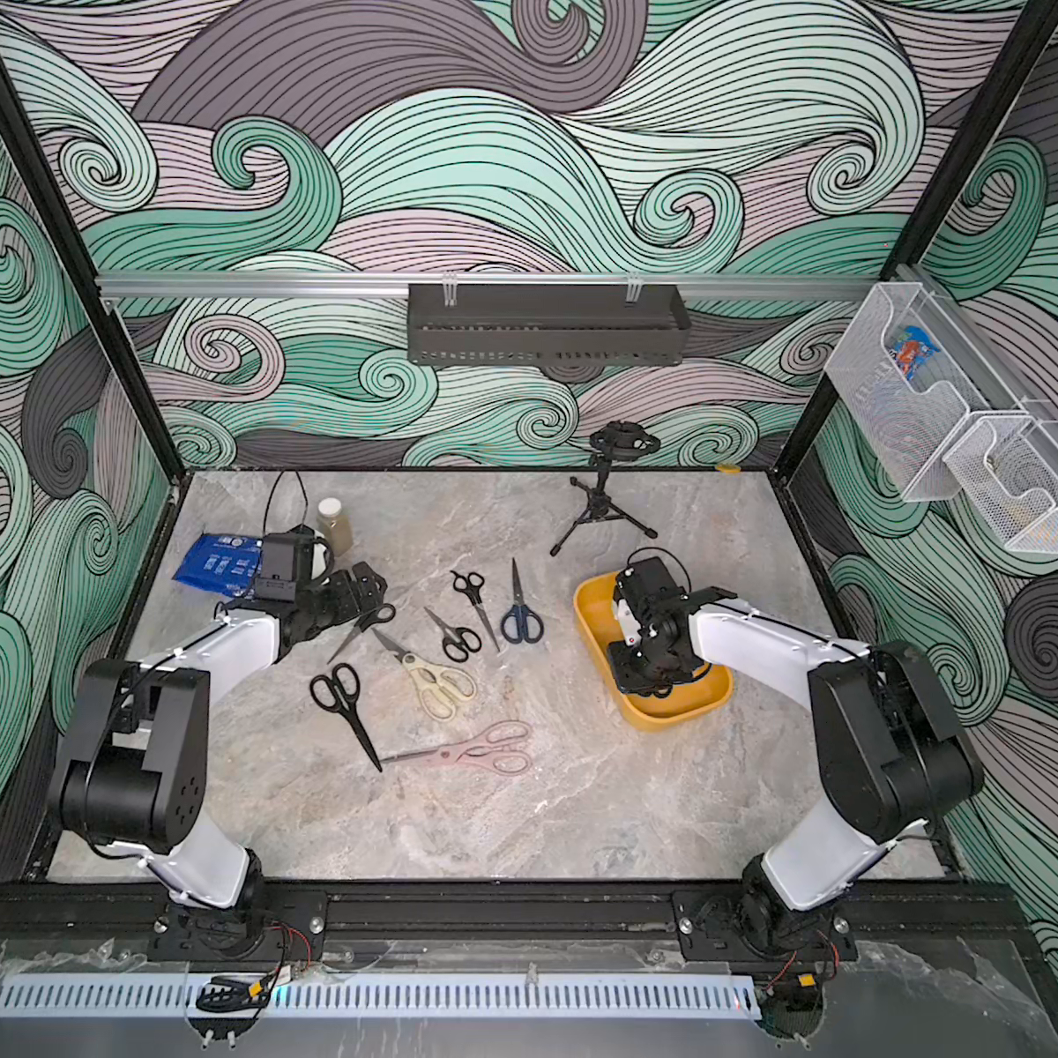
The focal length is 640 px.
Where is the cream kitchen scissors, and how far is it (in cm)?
(437, 688), 93.8 cm
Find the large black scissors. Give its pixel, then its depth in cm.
(339, 692), 94.1 cm
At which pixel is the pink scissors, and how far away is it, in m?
(491, 748), 0.885 m
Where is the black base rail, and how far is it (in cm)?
(109, 917), 76.2 cm
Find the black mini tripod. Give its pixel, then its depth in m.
(620, 441), 0.887 m
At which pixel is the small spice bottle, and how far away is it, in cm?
(336, 526), 104.8 cm
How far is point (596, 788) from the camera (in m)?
0.857
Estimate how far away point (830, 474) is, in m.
1.144
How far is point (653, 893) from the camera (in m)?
0.778
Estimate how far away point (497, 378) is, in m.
1.128
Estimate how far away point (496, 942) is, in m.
0.736
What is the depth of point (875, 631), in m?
1.023
